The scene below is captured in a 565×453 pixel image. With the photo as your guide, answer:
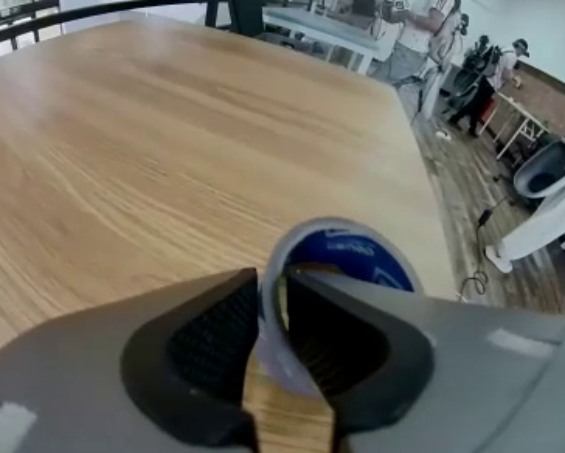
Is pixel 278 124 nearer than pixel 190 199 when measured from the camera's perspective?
No

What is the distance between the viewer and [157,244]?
0.160 m

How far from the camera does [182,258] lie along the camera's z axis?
0.528ft

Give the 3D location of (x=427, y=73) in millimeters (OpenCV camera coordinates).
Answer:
(1026, -983, 1221)

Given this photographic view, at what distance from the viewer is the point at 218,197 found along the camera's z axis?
19.6 cm

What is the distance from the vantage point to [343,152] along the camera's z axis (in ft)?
0.905

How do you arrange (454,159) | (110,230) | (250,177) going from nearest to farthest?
(110,230) < (250,177) < (454,159)

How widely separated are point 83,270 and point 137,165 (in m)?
0.105

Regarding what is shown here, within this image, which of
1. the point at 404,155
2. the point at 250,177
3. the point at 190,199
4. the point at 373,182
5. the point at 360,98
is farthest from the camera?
the point at 360,98

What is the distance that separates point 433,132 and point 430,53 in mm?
1739

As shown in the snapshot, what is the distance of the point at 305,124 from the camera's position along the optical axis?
0.957 ft

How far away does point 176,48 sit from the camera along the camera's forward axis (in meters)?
0.362

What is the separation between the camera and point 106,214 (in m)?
0.158

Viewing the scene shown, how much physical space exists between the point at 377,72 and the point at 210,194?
166.4 cm

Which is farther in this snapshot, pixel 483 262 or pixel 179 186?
pixel 483 262

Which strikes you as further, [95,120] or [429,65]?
[429,65]

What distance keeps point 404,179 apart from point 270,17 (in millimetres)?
1449

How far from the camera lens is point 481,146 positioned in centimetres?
279.4

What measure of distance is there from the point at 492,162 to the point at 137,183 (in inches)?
154.25

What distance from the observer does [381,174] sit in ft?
0.880

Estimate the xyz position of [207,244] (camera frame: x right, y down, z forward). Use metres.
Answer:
(-0.055, 0.014, 0.171)

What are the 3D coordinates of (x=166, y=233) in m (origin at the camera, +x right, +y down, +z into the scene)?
(-0.085, 0.008, 0.166)

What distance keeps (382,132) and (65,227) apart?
409 millimetres
